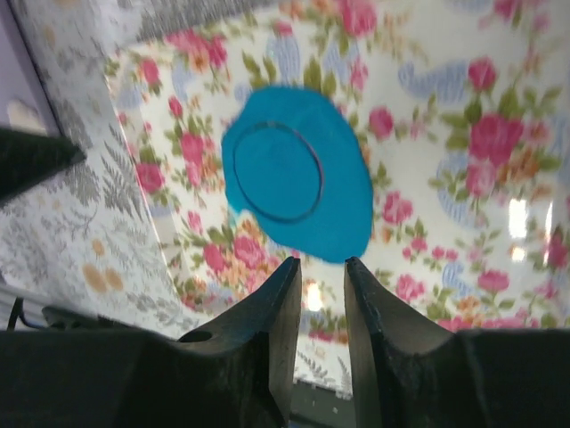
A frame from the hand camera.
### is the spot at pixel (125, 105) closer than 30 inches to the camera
Yes

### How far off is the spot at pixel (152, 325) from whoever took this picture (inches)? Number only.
17.1

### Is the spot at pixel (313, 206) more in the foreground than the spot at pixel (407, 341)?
No

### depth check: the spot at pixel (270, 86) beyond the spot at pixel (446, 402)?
Yes

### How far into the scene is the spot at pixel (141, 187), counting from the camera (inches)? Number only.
12.5

